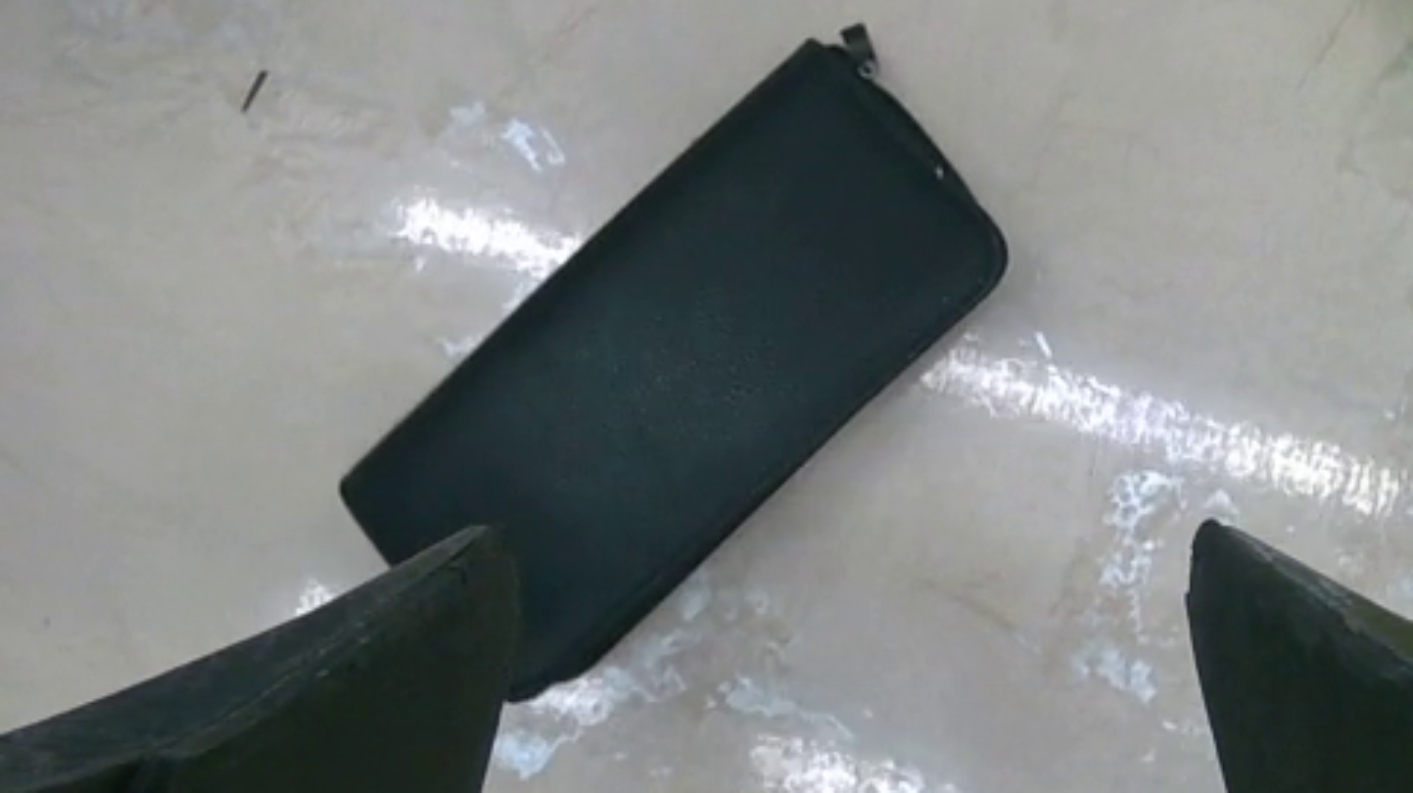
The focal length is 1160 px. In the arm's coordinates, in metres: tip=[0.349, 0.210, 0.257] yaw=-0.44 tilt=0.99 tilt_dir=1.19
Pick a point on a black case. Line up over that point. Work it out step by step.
Black case: pixel (800, 256)
Going straight down, the gripper lands at: (927, 548)
Gap right in the image ≈ -0.039 m
Gap up in the image ≈ 0.092 m
Image right, in the arm's axes = (cos(yaw), sin(yaw)) = (cos(-0.44), sin(-0.44)) = (0.905, -0.426)
Image up, in the arm's axes = (-sin(yaw), cos(yaw)) = (0.426, 0.905)
Move = gap right · image right + gap up · image up = -0.039 · (0.905, -0.426) + 0.092 · (0.426, 0.905) = (0.004, 0.100) m
New position = tip + move = (0.349, 0.210) + (0.004, 0.100) = (0.353, 0.310) m
Distance to move = √(0.004² + 0.100²) = 0.100 m
Lined up before the move (within 0.02 m)? 0.100 ≥ 0.02, so no
